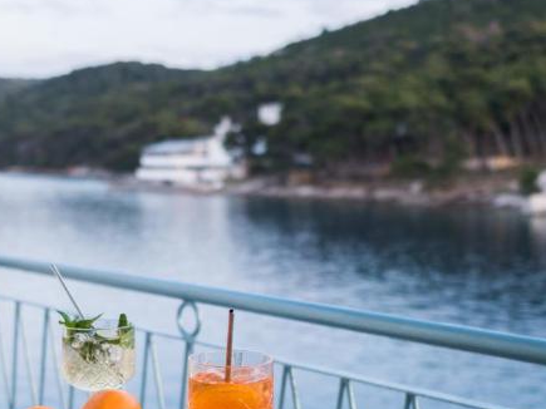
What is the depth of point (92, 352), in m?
1.453
